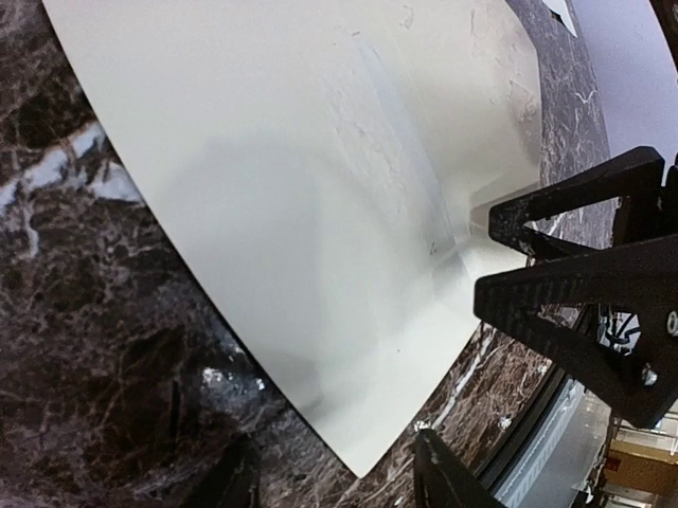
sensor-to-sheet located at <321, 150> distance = 109 millimetres
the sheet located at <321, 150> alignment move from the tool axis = 5 millimetres left, 72 millimetres up
